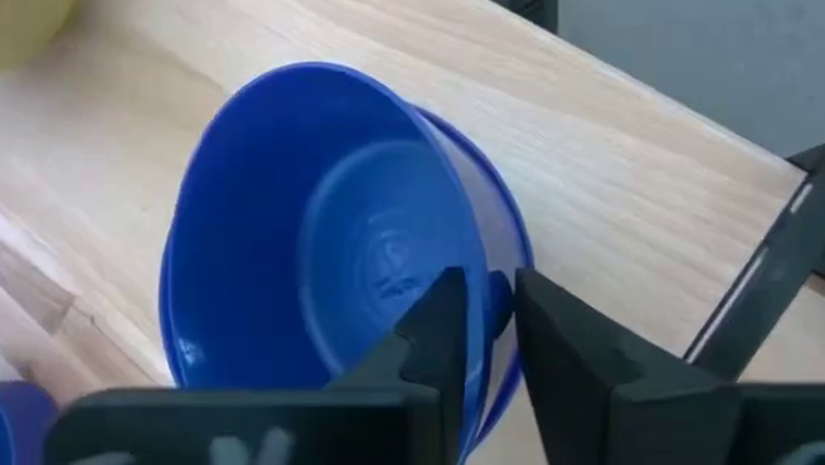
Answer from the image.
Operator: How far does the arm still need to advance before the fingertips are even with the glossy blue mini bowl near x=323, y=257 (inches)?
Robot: 1.6 inches
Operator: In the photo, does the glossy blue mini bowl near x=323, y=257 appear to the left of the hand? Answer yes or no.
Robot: yes
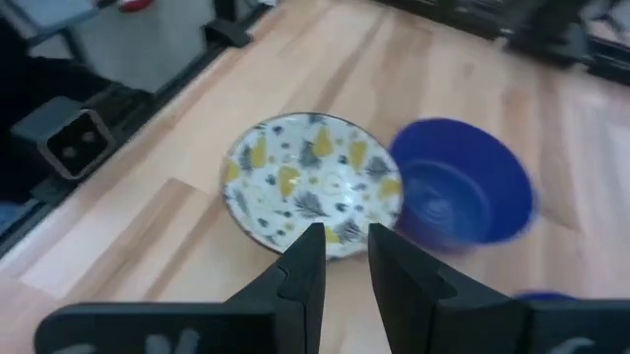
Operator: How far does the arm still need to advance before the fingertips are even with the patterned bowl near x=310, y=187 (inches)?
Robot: 5.8 inches
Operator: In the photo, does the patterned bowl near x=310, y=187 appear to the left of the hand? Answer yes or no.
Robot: yes
